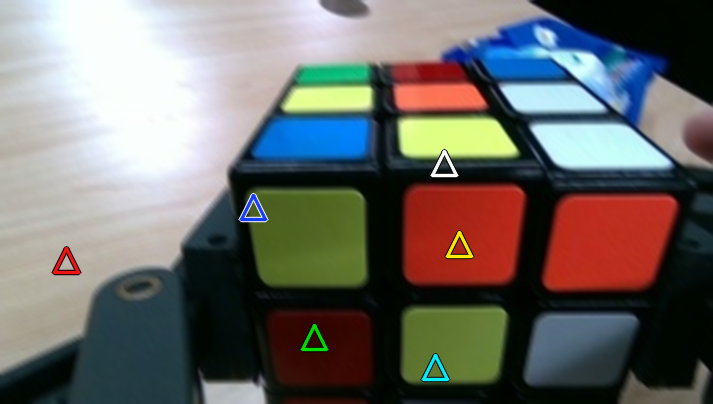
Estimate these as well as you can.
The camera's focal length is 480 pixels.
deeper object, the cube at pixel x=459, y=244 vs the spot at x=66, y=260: The spot at x=66, y=260
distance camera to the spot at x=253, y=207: 6.4 cm
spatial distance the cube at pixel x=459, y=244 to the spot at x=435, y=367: 2.3 cm
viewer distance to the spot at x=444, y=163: 6.0 cm
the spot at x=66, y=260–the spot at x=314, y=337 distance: 18.3 cm
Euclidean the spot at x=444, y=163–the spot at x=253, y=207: 2.6 cm
